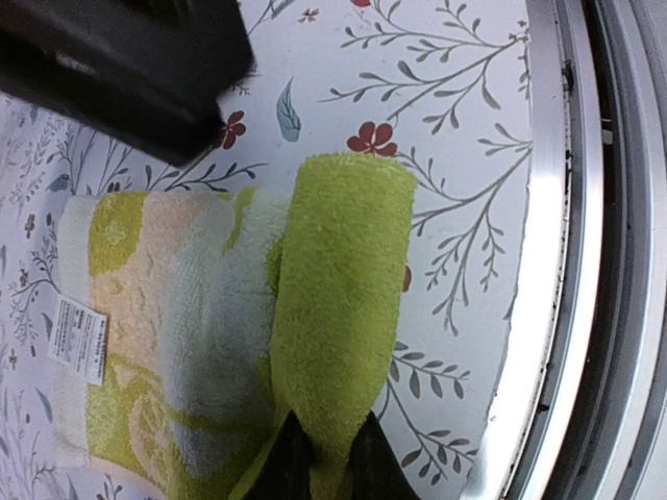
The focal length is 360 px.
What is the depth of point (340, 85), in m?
0.132
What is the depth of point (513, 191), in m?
0.107
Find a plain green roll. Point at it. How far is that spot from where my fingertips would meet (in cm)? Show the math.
Where the fingertips would meet: at (331, 424), depth ≈ 9.4 cm
Plain green roll: at (339, 292), depth ≈ 8.4 cm
Forward = object depth − fingertip depth = 8.4 − 9.4 = -1.0 cm
Right of the fingertips ≈ 0.2 cm
Down from the fingertips ≈ -4.1 cm
Distance = √(forward² + right² + down²) = √((-1.0)² + 0.2² + (-4.1)²) = 4.2 cm
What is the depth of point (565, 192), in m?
0.119
